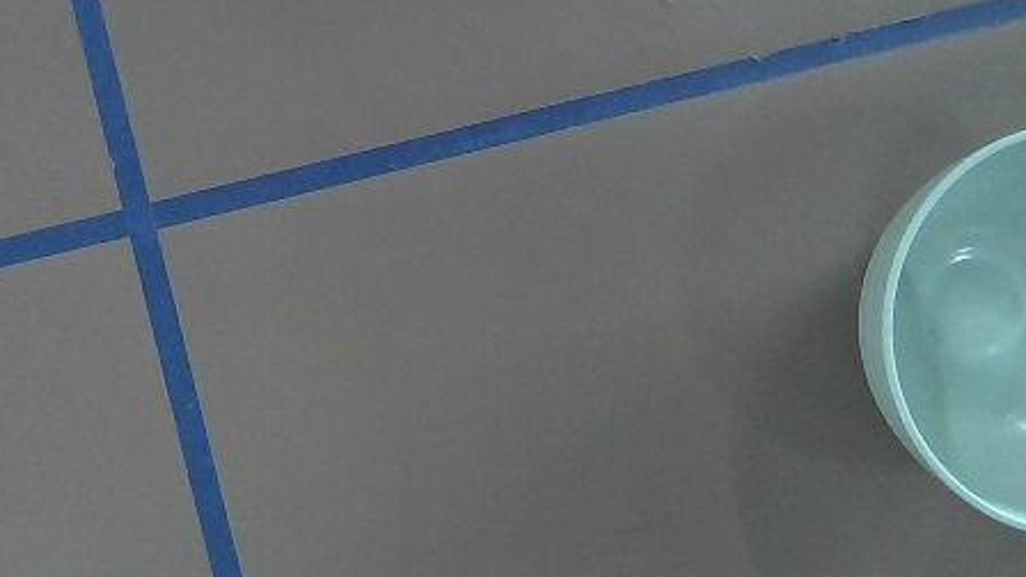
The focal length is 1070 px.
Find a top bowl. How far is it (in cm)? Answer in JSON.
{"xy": [997, 275], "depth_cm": 39.5}
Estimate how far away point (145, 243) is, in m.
0.38
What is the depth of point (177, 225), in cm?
38.0
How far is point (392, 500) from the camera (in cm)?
38.4
